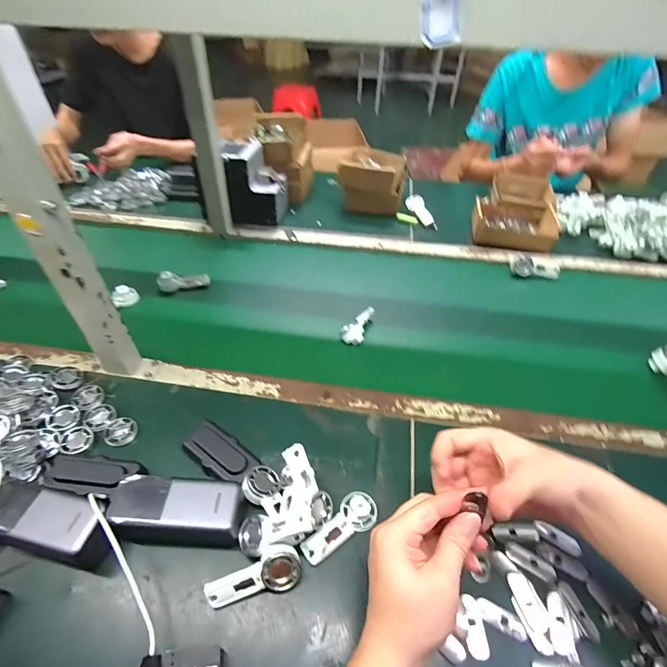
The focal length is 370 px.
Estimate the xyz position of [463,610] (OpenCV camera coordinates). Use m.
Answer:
(0.127, 0.273, 0.348)

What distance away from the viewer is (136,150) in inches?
40.93

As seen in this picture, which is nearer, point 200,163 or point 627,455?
point 627,455

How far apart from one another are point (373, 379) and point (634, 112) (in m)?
1.157

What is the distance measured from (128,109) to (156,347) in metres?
1.002

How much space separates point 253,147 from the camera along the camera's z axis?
0.867m

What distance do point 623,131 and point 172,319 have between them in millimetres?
1371

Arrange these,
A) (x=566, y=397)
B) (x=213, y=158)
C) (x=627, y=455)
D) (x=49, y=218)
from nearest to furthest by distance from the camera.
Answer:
(x=49, y=218) → (x=627, y=455) → (x=566, y=397) → (x=213, y=158)

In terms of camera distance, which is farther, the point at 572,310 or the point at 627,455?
the point at 572,310

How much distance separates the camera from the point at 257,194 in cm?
83.5

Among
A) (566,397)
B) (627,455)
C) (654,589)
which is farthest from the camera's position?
(566,397)

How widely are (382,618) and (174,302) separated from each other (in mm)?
605

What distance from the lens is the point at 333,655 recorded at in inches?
12.76

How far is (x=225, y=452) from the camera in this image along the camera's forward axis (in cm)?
44.0

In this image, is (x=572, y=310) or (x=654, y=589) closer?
(x=654, y=589)

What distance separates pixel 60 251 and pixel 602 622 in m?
0.682

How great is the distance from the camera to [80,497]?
377 millimetres

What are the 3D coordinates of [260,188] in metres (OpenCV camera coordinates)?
(-0.161, -0.312, 0.839)

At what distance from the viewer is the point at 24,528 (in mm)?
339

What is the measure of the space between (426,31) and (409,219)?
0.642 meters

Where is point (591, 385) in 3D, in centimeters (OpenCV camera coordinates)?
(43.2, 9.1, 63.4)

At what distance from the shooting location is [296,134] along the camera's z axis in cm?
102.6

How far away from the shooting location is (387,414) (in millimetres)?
523
